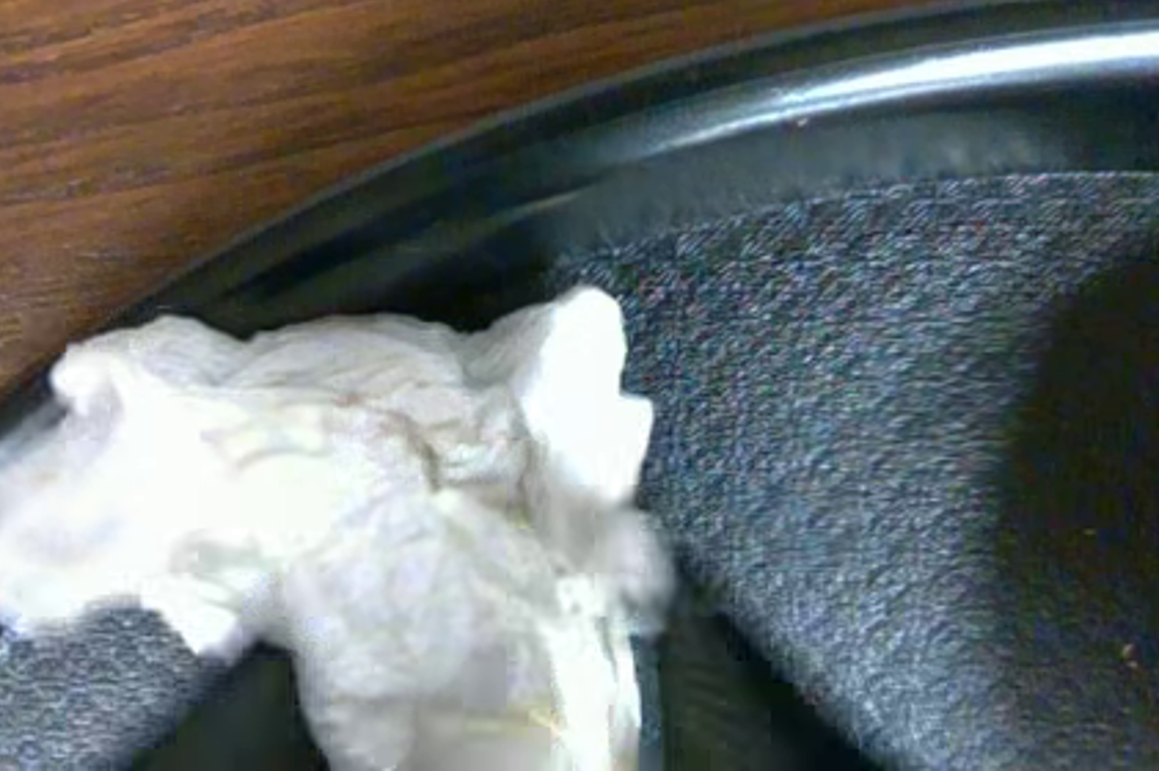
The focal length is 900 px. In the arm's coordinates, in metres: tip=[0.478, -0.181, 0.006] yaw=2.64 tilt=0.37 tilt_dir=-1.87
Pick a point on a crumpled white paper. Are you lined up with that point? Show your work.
Crumpled white paper: at (370, 510)
Spot straight below the gripper: (500, 594)
Error right in the picture: about -0.010 m
Error up in the picture: about 0.015 m
Picture right, in the arm's axes = (cos(yaw), sin(yaw)) = (cos(2.64), sin(2.64)) = (-0.877, 0.481)
Picture up, in the arm's axes = (-sin(yaw), cos(yaw)) = (-0.481, -0.877)
Move = error right * picture right + error up * picture up = -0.010 * (-0.877, 0.481) + 0.015 * (-0.481, -0.877) = (0.002, -0.018) m
Goal = tip + move = (0.478, -0.181) + (0.002, -0.018) = (0.480, -0.199) m
Length of the move = sqrt(0.002^2 + (-0.018)^2) = 0.018 m
Lined up (within 0.02 m)? 0.018 < 0.02, so yes
